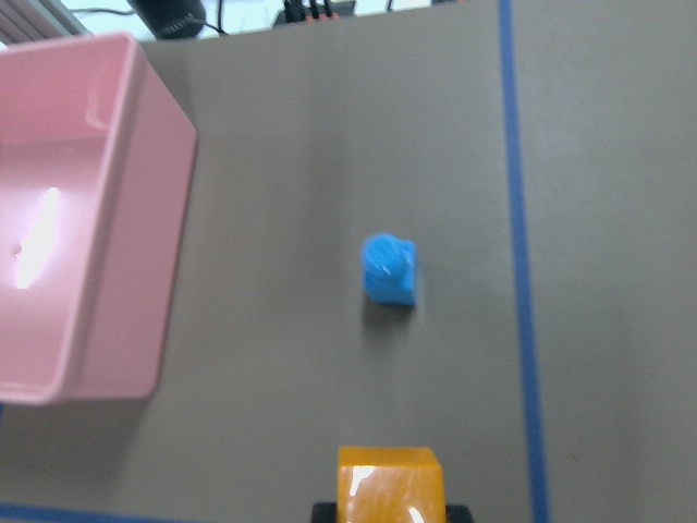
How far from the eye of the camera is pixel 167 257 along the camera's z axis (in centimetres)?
37.3

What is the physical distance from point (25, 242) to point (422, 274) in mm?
324

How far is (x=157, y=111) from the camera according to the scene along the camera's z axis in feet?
1.204

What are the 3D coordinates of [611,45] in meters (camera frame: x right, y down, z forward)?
(0.189, -0.154, 0.360)

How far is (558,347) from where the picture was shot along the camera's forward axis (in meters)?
0.305

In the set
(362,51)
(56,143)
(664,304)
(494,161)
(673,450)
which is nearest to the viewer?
(673,450)

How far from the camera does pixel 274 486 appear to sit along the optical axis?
316 millimetres

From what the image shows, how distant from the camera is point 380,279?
12.08 inches

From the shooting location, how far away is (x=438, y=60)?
0.387 meters

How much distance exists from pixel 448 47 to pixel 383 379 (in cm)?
25.7

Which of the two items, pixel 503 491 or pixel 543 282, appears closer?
pixel 503 491

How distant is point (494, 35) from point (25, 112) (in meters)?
0.394

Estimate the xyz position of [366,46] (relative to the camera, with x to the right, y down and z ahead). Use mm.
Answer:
(14, -173, 407)

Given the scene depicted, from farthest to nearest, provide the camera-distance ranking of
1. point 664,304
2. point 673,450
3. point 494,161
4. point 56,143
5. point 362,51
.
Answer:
1. point 56,143
2. point 362,51
3. point 494,161
4. point 664,304
5. point 673,450

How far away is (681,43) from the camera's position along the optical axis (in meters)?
0.348

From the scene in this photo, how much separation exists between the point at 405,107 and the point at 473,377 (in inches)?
8.03

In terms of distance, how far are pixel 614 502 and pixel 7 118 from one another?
0.542 meters

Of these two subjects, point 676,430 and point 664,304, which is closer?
point 676,430

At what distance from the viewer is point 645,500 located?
0.271 meters

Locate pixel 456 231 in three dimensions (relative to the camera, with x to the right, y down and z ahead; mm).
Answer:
(73, -19, 341)

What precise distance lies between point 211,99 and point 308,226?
151 millimetres

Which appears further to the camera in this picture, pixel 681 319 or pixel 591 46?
pixel 591 46

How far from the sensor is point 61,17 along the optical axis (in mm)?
463
